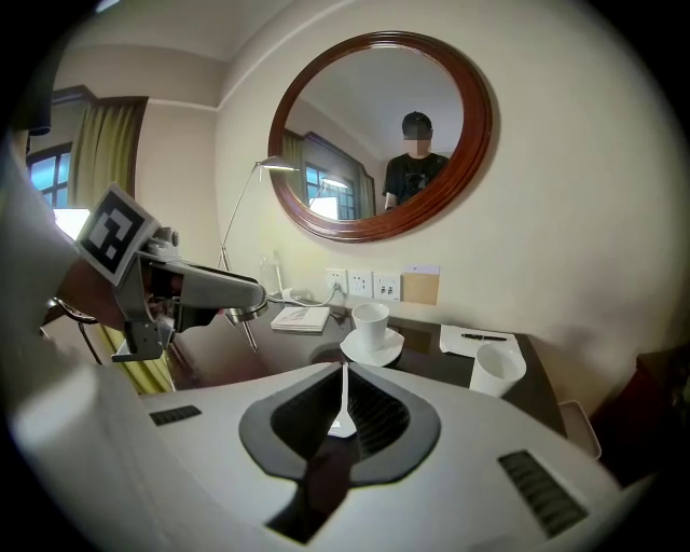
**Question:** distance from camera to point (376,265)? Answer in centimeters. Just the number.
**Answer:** 50.2

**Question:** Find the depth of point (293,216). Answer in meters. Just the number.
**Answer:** 0.590

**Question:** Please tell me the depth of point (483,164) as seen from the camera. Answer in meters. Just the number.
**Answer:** 0.271

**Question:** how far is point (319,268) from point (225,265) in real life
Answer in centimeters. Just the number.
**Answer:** 41.2

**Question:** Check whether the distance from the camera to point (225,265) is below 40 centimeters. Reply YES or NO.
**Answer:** NO

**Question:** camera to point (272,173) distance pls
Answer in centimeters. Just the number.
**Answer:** 58.8

